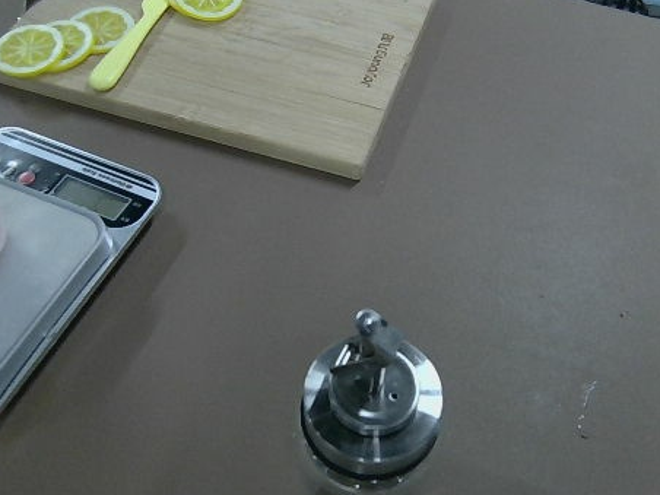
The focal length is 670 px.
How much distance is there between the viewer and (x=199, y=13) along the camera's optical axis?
0.59m

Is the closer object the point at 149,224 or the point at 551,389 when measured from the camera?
the point at 551,389

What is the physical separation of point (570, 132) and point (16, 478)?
46.6 cm

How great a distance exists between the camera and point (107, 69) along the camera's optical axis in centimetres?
55.2

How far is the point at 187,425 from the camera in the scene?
0.41 metres

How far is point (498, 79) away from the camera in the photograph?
0.58 m

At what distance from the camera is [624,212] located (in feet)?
1.64

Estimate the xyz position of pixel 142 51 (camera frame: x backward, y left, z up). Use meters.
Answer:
(-0.576, 0.155, 0.162)

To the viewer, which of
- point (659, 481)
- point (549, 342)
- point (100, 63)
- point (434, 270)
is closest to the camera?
point (659, 481)

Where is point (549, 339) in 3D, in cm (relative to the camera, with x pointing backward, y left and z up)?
(-43.9, -14.6, -6.1)

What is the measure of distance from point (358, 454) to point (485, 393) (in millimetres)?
208

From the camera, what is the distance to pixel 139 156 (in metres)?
0.53

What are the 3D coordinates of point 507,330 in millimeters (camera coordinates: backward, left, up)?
(-443, -118, -55)

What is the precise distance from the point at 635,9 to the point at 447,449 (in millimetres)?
561

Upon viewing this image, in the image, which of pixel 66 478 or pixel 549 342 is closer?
pixel 66 478

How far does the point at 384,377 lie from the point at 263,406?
0.19m

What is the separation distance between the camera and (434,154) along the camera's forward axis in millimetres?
534

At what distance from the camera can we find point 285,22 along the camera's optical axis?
0.60 meters

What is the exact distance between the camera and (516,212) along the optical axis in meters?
0.50

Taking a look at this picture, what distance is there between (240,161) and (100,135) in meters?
0.11

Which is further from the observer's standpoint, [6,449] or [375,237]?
[375,237]

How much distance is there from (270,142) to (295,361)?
0.18m

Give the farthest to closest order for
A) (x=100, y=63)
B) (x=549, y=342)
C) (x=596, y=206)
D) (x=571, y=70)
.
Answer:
(x=571, y=70) > (x=100, y=63) > (x=596, y=206) > (x=549, y=342)
